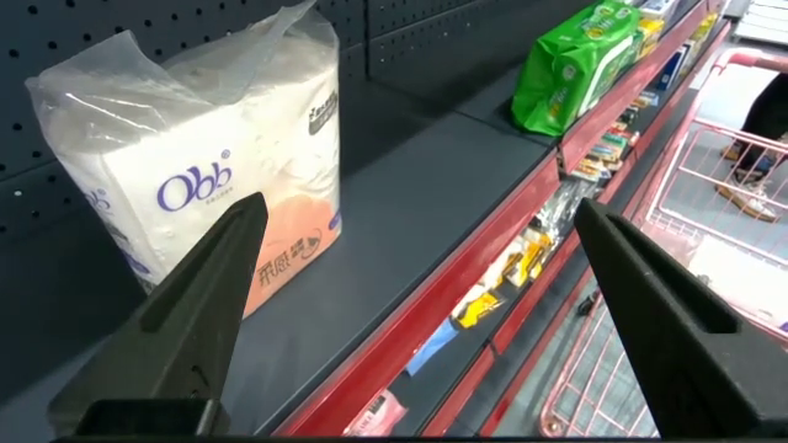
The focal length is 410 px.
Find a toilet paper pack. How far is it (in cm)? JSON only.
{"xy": [208, 160], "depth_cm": 21.3}
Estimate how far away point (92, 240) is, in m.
0.364
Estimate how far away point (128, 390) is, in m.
0.067
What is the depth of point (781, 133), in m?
1.685
